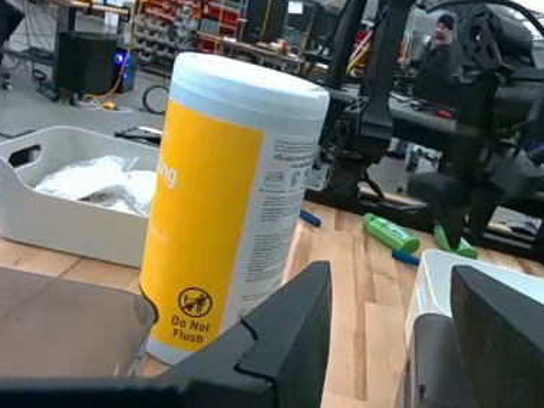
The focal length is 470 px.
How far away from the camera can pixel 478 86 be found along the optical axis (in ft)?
1.607

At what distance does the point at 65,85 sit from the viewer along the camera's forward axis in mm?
3443

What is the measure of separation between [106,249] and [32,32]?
3912mm

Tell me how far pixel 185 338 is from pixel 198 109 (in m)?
0.163

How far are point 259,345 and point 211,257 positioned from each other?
10.03 inches

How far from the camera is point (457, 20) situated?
507 mm

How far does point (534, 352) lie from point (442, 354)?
0.969 feet

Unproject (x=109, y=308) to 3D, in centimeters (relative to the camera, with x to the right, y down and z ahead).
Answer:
(-10.7, 7.0, 33.6)

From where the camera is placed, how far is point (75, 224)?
1.456ft

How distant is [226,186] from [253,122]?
0.144 feet

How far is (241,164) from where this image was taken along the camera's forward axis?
0.297 metres

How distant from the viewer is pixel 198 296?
1.093 feet

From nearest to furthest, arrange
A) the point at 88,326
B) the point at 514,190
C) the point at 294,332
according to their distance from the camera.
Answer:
the point at 294,332 → the point at 88,326 → the point at 514,190

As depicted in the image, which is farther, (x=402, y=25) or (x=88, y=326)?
(x=402, y=25)

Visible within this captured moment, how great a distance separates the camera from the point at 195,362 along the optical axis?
0.064 m

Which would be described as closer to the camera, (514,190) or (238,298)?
(238,298)

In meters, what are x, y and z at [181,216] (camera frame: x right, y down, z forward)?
(-0.056, 0.008, 0.311)

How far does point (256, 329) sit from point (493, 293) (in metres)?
0.044

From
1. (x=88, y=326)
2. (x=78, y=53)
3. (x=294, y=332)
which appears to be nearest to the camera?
(x=294, y=332)

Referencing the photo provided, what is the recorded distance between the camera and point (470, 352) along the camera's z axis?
0.087 metres

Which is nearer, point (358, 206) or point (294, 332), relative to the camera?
point (294, 332)

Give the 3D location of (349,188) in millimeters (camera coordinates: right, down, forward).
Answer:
(126, -24, 739)

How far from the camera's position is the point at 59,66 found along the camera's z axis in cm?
340.9
